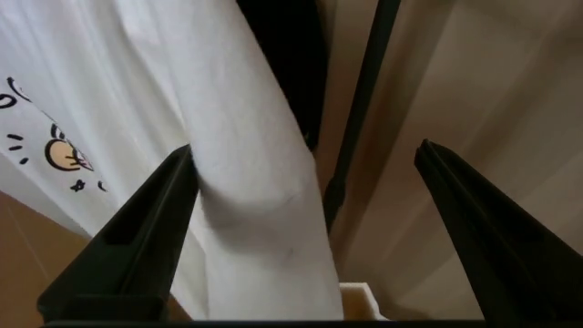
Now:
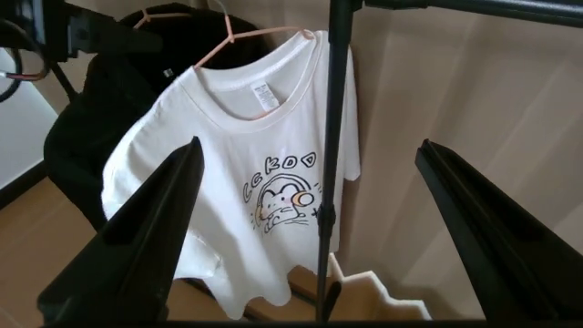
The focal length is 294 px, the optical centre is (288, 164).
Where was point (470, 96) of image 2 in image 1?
[525, 102]
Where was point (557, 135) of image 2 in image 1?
out of view
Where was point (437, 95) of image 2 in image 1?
[486, 95]
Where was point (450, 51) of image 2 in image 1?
[514, 44]
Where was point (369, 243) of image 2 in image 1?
[371, 252]
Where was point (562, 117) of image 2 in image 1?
out of view
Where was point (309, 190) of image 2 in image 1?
hidden
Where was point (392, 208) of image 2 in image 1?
[404, 218]
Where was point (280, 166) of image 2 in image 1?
hidden
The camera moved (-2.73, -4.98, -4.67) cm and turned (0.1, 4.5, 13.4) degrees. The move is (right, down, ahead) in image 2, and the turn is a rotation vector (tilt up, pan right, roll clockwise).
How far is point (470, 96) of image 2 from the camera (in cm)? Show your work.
In image 1: (525, 102)
Lens distortion: too large to triangulate
Estimated depth ≈ 50.8 cm
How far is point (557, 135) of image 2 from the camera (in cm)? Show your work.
In image 1: out of view, so can't triangulate
Estimated depth ≈ 47.0 cm
